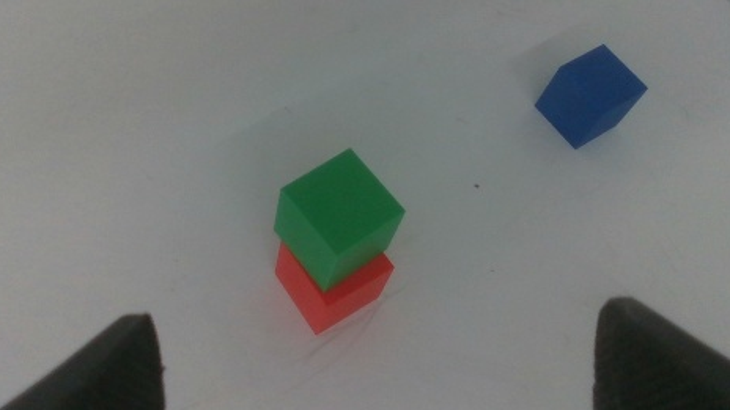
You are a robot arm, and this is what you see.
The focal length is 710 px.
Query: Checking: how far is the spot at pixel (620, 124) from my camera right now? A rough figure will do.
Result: roughly 590 millimetres
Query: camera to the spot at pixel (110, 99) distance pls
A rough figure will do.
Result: roughly 534 millimetres
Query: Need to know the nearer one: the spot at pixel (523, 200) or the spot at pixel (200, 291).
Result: the spot at pixel (200, 291)
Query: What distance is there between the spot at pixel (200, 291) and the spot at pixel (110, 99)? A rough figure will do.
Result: roughly 173 millimetres
